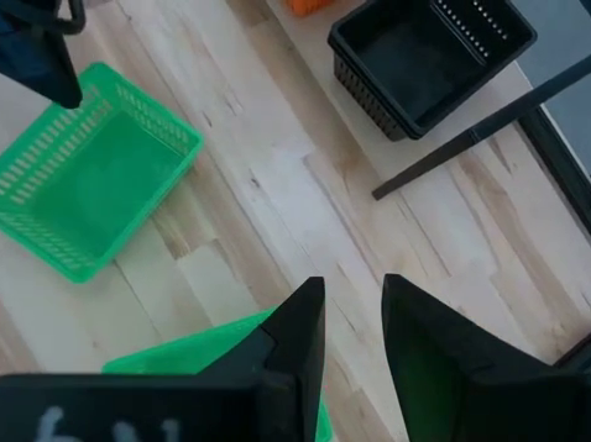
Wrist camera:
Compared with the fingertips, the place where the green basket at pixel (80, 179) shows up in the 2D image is higher.
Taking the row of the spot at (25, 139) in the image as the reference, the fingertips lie below it.
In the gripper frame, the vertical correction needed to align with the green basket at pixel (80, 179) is 34 mm down.
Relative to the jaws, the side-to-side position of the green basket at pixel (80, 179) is 229 mm to the left.
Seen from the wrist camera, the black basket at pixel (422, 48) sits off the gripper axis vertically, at 81 mm up.
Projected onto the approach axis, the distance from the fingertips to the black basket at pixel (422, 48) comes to 337 mm.
